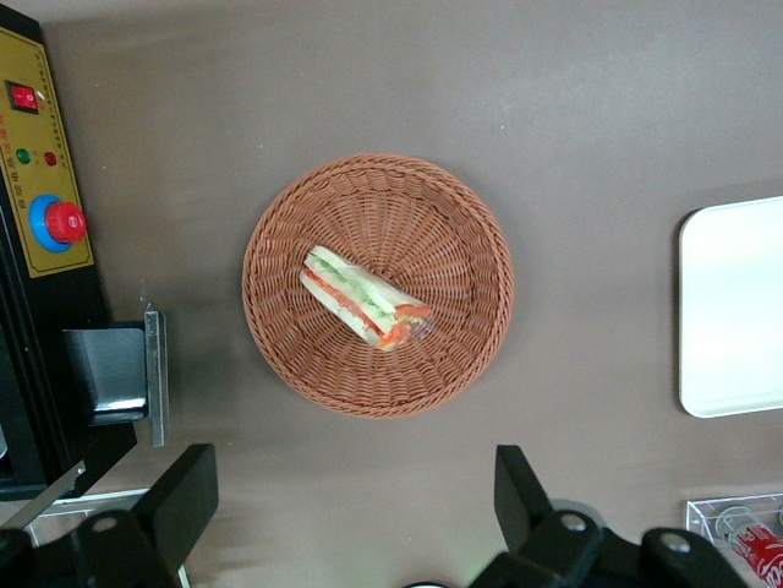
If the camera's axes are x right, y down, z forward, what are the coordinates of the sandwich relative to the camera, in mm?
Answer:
-7, 16, 448
